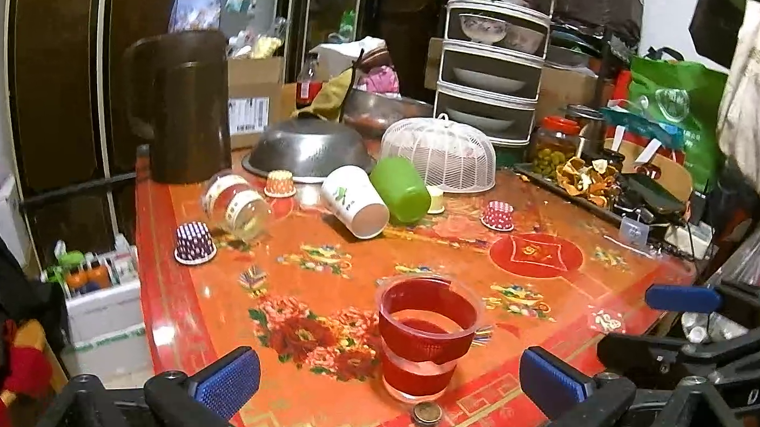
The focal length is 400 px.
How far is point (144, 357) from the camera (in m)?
1.057
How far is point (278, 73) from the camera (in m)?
0.722
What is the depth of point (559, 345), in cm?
34.2
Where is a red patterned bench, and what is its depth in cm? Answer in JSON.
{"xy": [540, 323], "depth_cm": 36.9}
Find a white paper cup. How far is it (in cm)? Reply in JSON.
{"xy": [356, 201], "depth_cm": 44.7}
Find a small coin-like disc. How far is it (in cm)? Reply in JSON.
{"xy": [427, 413], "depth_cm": 26.0}
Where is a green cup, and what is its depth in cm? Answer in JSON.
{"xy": [401, 190], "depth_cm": 49.5}
